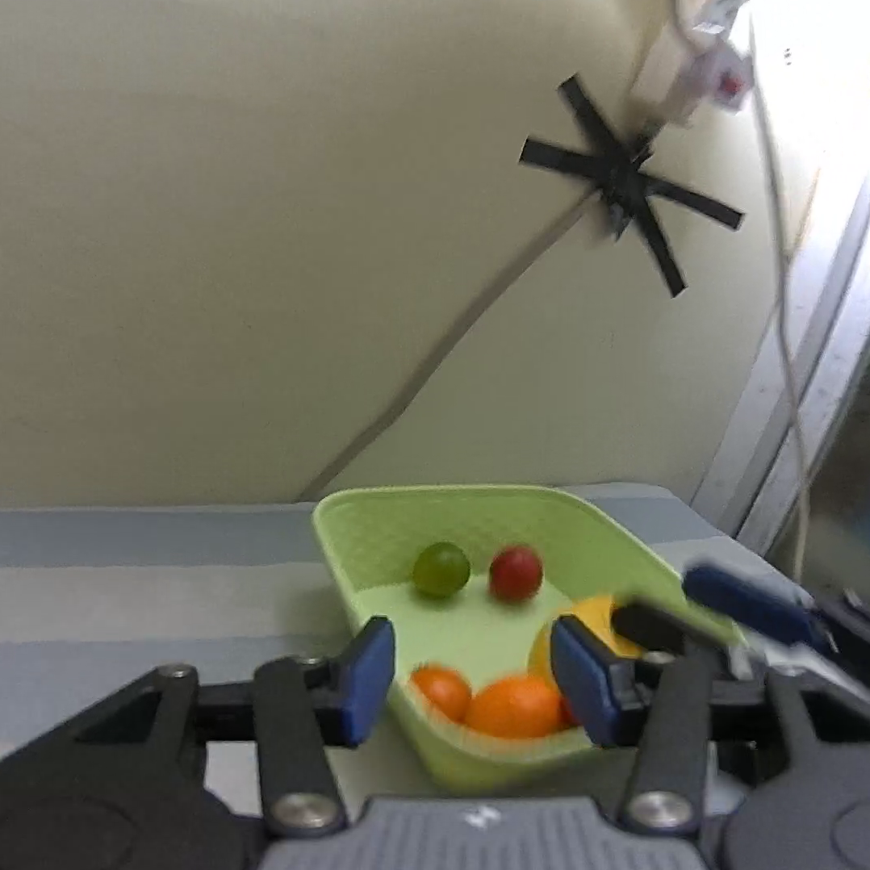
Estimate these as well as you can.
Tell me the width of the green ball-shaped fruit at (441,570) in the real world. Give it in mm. approximately 34 mm
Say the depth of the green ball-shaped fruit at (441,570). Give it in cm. approximately 30.7 cm
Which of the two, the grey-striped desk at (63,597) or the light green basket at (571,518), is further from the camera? the light green basket
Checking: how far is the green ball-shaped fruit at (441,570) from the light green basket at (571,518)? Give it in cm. approximately 9.3 cm
